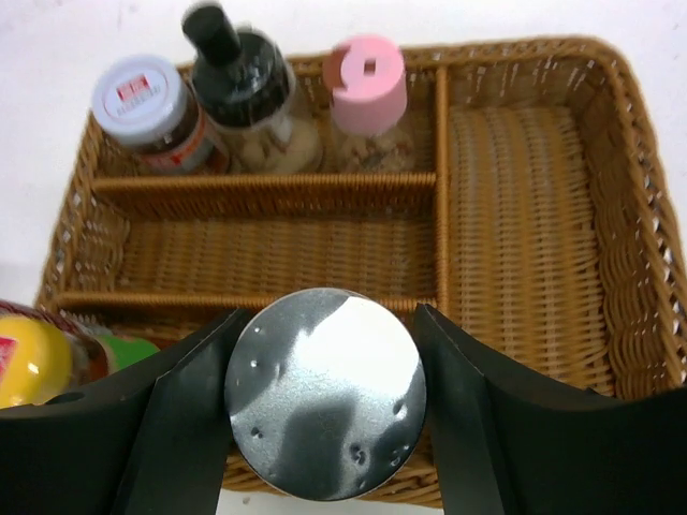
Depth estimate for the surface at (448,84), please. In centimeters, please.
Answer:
29.1 cm.
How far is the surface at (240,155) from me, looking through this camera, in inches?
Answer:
11.6 in.
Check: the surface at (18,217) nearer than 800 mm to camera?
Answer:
Yep.
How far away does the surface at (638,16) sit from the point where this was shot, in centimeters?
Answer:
35.6 cm.
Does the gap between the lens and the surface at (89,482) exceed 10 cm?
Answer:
Nope.
